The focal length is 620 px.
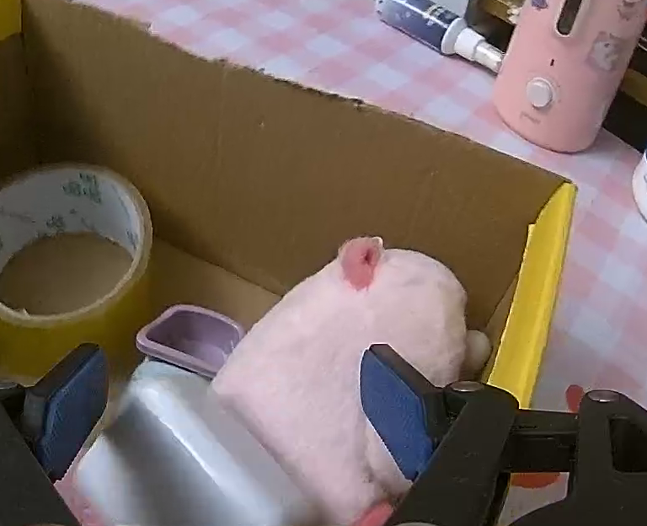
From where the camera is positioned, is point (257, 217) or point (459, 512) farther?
point (257, 217)

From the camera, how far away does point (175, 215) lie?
28.0 centimetres

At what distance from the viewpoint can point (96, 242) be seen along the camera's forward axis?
0.951 ft

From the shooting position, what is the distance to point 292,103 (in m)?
0.216

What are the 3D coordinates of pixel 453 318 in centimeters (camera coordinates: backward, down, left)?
(-18.1, 1.6, -3.8)

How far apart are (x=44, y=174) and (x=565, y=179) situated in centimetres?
21.4

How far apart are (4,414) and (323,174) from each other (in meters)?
0.164

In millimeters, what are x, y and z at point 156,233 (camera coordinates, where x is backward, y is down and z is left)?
(-296, -14, 80)

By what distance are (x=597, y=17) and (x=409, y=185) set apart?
0.738ft

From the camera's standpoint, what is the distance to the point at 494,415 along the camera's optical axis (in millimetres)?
91

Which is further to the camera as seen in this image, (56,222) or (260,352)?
(56,222)

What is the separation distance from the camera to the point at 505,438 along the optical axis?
8.4cm

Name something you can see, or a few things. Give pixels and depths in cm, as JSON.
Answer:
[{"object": "pink plush pig", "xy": [335, 364], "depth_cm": 17.4}, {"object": "spray bottle", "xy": [429, 27], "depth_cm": 47.1}, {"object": "pink humidifier", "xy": [580, 27], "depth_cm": 35.0}, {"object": "white charger", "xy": [177, 461], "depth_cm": 13.9}]

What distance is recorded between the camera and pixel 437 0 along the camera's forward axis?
0.495 m

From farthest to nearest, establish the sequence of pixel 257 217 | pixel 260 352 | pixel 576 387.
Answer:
pixel 576 387 → pixel 257 217 → pixel 260 352

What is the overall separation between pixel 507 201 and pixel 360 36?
12.48 inches

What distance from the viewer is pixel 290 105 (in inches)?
8.56

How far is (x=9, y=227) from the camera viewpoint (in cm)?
26.2
